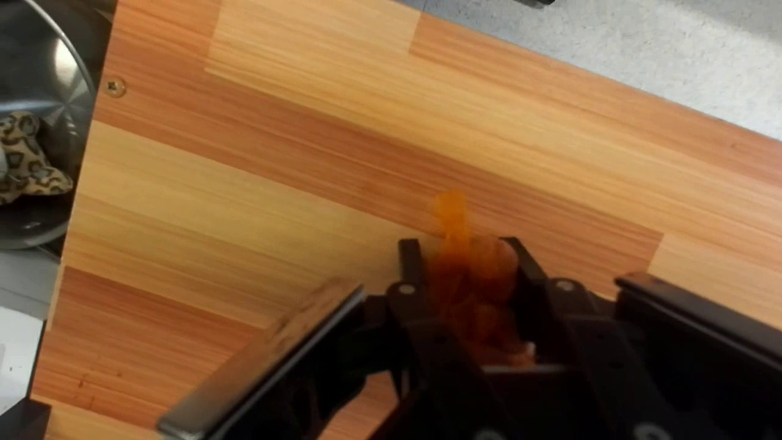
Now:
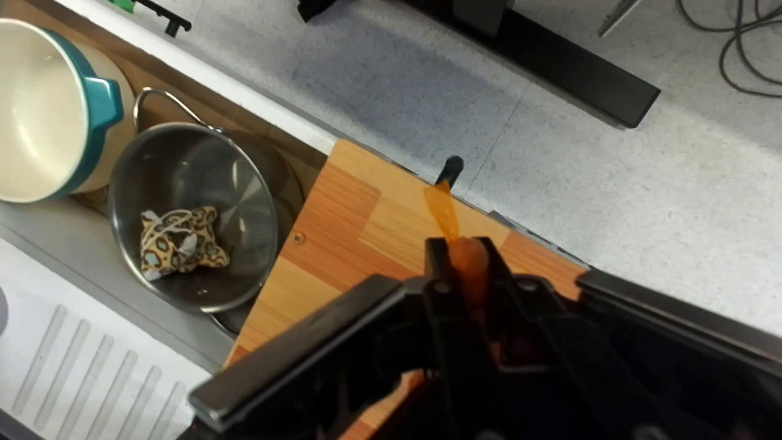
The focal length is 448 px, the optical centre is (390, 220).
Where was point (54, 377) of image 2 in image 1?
out of view
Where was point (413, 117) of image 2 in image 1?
hidden
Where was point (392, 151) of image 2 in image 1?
hidden
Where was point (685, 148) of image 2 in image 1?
[604, 18]
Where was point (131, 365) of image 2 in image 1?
out of view
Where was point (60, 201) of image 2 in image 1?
out of view
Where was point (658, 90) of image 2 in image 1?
out of view
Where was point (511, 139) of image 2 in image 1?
hidden
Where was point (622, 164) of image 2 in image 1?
[545, 46]
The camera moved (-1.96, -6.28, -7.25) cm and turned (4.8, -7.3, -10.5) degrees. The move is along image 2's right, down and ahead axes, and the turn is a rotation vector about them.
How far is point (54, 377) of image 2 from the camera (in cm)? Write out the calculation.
Match in image 1: out of view, so can't triangulate
Depth: about 29.7 cm
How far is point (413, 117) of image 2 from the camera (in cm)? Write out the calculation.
Match in image 1: hidden, so can't triangulate
Depth: about 80.6 cm
